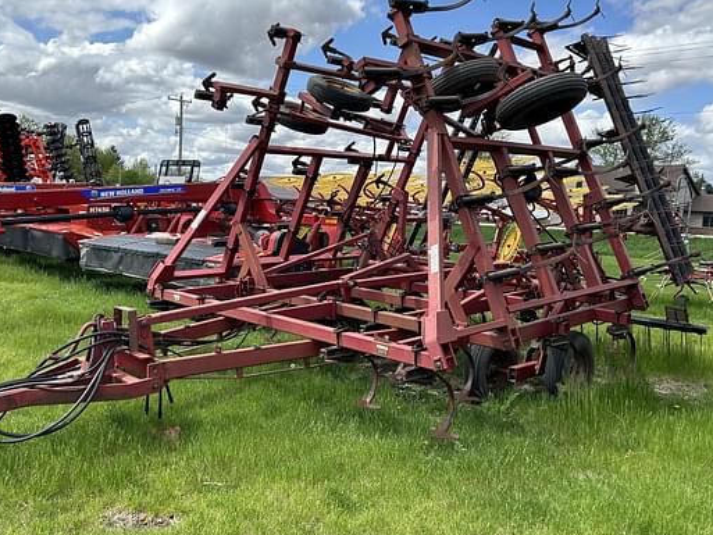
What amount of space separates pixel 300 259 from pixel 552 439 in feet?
9.03

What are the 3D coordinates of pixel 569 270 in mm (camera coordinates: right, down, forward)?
(1792, 22, 5952)

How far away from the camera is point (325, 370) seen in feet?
19.3

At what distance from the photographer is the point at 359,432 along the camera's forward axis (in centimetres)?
430

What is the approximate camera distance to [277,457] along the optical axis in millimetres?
3835

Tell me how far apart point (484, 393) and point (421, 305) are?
0.97 meters

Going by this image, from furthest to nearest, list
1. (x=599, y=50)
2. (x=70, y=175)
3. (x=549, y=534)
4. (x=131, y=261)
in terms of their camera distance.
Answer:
(x=70, y=175) > (x=131, y=261) > (x=599, y=50) > (x=549, y=534)

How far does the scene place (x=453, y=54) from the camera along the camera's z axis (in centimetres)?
469

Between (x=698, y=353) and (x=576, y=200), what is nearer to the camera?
(x=698, y=353)

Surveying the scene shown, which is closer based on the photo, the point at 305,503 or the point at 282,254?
the point at 305,503

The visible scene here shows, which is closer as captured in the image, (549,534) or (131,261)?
(549,534)

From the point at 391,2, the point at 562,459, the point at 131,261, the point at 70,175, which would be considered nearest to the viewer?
the point at 562,459

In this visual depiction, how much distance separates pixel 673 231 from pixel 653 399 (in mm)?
1730

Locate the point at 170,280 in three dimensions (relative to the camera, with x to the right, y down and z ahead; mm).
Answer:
(-1523, 102, 5615)

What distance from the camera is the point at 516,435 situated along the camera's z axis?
4384 millimetres

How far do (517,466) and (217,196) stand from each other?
10.6 feet

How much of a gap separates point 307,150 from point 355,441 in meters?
3.21

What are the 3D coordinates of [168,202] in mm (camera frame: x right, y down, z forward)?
(-2312, -805, 8446)

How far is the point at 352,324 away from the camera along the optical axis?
6.71 meters

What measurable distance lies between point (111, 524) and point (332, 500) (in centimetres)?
102

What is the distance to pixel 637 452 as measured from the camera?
4.18 meters

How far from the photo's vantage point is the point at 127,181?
5243 cm

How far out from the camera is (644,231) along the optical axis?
610cm
